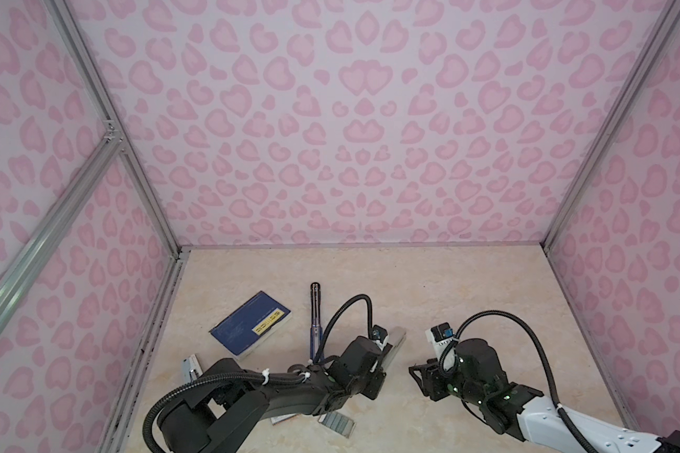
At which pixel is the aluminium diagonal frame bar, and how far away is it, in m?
(106, 152), 0.876 m
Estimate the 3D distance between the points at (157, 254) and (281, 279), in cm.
38.9
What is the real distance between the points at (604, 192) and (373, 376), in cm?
78.4
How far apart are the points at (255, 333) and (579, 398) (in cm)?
80.3
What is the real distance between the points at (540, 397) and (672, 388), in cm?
44.7
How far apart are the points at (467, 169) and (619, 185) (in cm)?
36.2
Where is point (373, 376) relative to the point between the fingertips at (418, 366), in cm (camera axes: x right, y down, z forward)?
-10.7, 1.0, -5.7
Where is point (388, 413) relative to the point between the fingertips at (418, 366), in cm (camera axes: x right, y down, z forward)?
-6.6, 11.1, 1.2
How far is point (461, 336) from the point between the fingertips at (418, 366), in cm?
15.4
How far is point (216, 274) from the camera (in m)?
1.170
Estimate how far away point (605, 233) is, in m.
1.028
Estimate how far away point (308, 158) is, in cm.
103.2
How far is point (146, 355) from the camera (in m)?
1.010
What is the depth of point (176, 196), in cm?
111.2
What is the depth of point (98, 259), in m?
0.904
